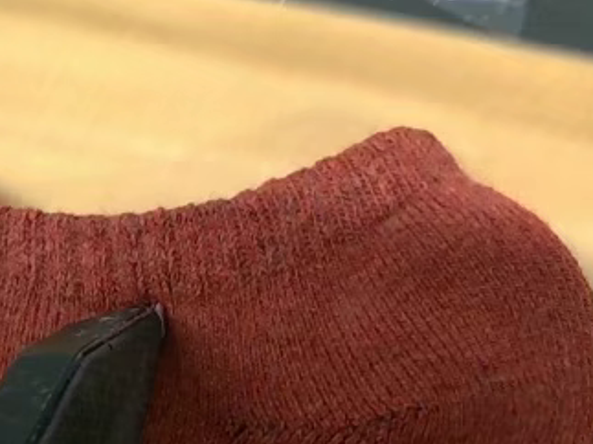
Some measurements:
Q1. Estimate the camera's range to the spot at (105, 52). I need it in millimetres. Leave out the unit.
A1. 134

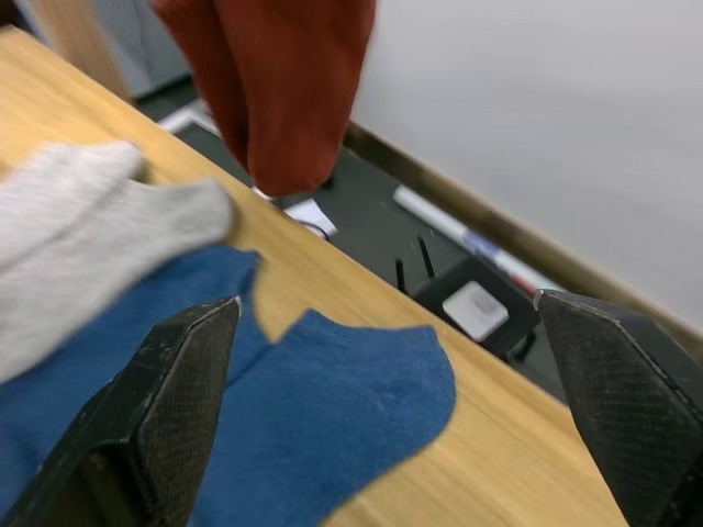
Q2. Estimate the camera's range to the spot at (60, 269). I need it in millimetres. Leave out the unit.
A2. 256

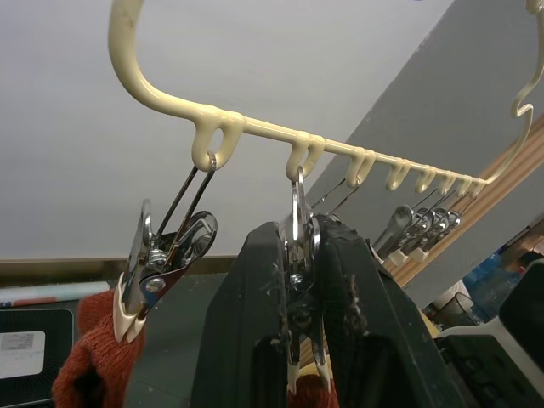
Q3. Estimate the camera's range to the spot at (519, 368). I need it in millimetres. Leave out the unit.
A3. 130

